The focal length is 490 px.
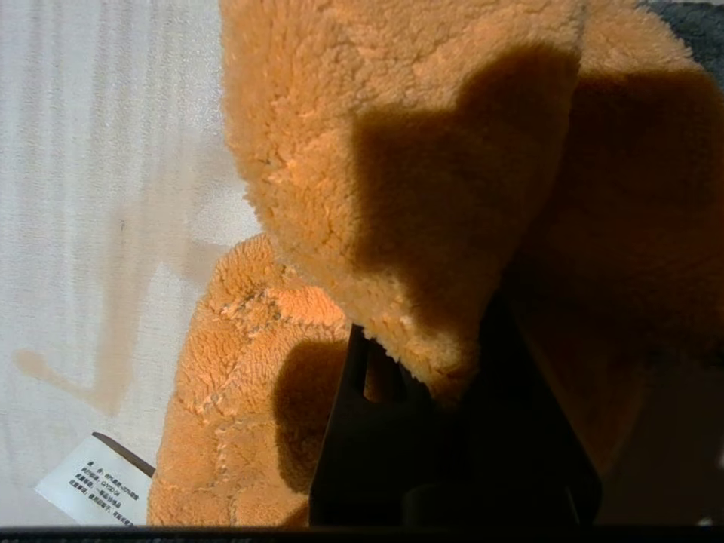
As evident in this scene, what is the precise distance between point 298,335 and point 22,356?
0.097 m

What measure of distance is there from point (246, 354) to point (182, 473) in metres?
0.043

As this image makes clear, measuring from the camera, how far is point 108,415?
159 mm

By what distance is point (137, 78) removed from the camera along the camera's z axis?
0.129m

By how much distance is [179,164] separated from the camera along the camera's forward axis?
13.3 centimetres

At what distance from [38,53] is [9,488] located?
0.145 m

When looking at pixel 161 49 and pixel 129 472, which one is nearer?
pixel 161 49

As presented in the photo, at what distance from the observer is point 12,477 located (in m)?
0.173

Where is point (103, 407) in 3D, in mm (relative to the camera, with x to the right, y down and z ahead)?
(-82, 43, 158)

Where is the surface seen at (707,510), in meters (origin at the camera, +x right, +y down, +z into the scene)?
(0.112, 0.077, 0.148)

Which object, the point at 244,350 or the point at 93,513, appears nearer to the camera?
the point at 244,350

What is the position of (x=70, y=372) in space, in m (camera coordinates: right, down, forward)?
(-0.092, 0.032, 0.157)

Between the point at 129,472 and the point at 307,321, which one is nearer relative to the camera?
the point at 307,321

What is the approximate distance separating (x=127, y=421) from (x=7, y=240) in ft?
0.214

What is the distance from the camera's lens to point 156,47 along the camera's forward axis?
0.127 m

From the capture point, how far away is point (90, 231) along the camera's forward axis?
5.64 inches

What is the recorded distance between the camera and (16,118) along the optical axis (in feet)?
0.455

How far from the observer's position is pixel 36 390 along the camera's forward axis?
161mm

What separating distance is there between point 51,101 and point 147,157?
3.0cm

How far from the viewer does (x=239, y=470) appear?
5.33 inches

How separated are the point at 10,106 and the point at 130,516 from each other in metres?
0.133
